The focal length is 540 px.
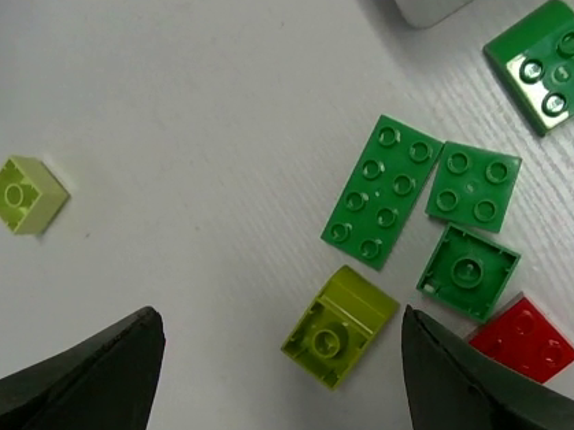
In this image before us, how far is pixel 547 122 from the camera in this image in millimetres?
212

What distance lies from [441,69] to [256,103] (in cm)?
9.1

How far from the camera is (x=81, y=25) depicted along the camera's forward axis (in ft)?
1.032

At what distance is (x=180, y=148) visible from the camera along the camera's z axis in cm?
29.2

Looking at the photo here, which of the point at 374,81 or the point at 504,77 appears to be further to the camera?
the point at 374,81

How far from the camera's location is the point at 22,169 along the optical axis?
0.302 m

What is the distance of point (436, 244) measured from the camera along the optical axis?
0.794 feet

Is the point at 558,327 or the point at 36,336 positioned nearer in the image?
the point at 558,327

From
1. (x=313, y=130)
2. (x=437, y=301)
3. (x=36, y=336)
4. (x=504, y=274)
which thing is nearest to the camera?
(x=504, y=274)

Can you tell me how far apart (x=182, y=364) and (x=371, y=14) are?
0.666ft

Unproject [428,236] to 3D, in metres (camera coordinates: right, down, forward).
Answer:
(0.065, 0.010, 0.244)

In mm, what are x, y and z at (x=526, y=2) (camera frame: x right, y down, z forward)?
(102, -90, 232)

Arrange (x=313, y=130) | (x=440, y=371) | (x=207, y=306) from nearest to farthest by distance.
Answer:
1. (x=440, y=371)
2. (x=313, y=130)
3. (x=207, y=306)

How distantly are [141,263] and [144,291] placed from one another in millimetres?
15

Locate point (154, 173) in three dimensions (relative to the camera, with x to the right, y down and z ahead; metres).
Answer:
(-0.072, -0.022, 0.298)

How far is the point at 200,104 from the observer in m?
0.287

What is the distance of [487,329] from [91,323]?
220mm

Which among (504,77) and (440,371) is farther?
(504,77)

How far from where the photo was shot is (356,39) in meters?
0.258

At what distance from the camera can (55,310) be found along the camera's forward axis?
0.322 meters

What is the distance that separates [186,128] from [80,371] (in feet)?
0.683

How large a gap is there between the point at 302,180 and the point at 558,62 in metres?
0.121

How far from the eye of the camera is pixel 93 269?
1.023 feet
